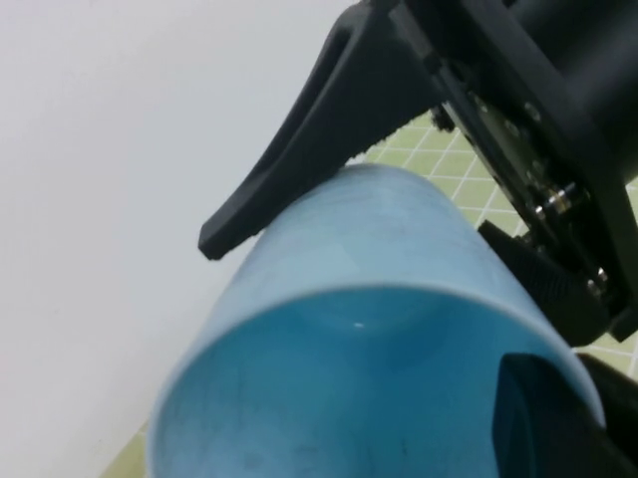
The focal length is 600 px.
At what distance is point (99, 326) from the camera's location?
510mm

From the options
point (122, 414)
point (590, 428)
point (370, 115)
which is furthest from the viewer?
point (122, 414)

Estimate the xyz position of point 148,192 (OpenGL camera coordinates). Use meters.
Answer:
(-0.139, 0.046, -0.511)

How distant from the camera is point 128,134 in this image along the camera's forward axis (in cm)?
48.0

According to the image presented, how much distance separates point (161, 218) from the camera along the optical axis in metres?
0.531

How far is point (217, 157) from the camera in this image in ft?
1.851

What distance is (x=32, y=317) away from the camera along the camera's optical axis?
0.458 meters

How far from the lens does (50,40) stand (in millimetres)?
409

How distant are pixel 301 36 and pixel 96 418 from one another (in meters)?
0.417

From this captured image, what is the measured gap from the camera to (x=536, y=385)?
95 millimetres

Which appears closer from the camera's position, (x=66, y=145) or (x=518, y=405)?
(x=518, y=405)

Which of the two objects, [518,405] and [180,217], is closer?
[518,405]

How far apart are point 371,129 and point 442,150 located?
62.5 centimetres

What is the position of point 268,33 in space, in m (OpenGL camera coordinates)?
(-0.043, 0.205, -0.578)

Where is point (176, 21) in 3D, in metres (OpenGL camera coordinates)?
(-0.109, 0.182, -0.488)

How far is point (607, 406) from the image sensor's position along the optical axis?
93mm

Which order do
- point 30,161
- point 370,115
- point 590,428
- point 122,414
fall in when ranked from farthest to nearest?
point 122,414 > point 30,161 > point 370,115 > point 590,428

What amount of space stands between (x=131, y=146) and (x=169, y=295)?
0.149 m

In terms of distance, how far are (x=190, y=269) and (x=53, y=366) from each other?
0.489ft

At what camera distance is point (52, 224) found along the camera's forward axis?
1.476ft

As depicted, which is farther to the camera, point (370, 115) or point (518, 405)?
point (370, 115)

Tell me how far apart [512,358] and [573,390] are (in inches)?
0.67
